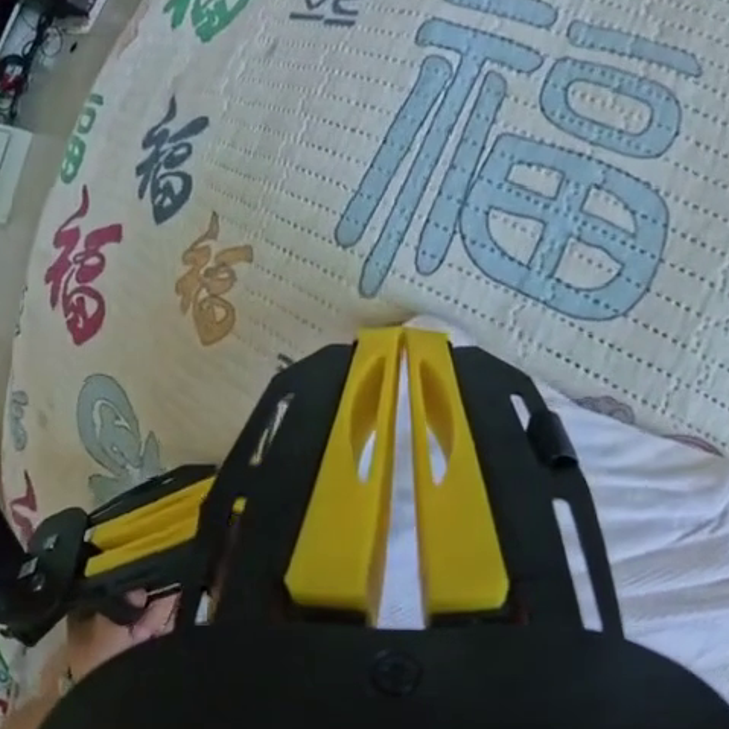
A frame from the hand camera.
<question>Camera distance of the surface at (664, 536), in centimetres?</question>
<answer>12.4 cm</answer>
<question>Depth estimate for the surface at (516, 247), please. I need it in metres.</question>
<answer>0.141 m</answer>
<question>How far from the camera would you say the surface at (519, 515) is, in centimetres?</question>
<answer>6.8 cm</answer>
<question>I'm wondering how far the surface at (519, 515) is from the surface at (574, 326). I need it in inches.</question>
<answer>3.5 in</answer>
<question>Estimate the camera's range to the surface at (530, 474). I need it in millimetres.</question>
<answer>74 mm</answer>
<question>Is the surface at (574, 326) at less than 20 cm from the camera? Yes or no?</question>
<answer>yes</answer>
